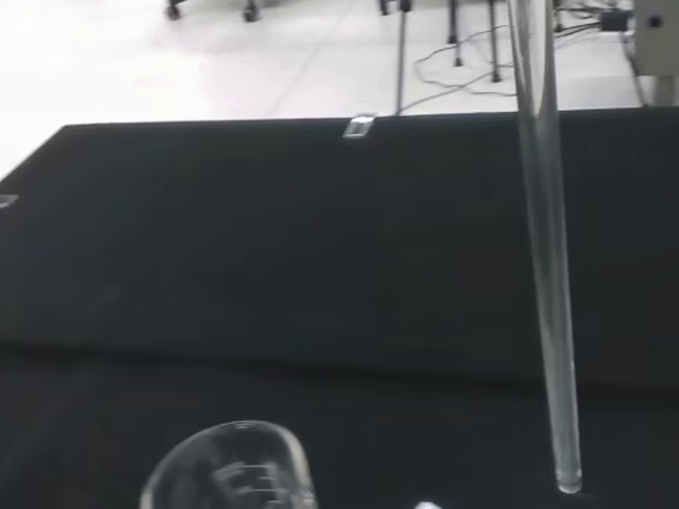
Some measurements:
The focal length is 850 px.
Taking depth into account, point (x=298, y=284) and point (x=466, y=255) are 126 millimeters apart.
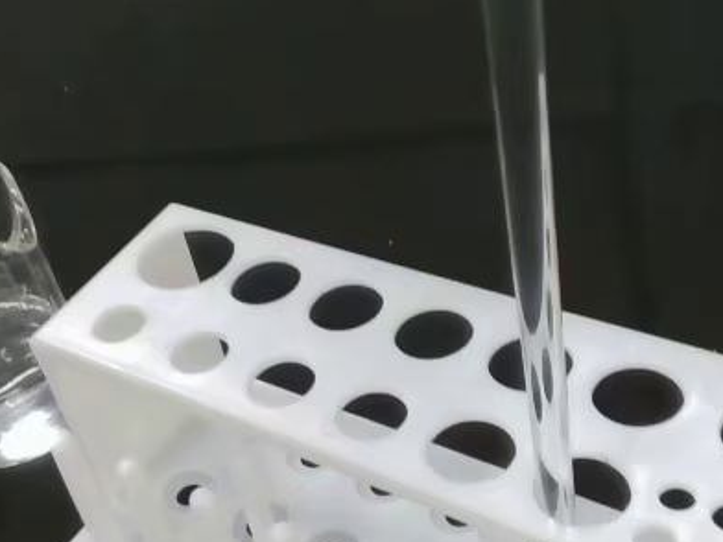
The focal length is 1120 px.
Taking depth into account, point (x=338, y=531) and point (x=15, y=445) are 129 millimeters apart.
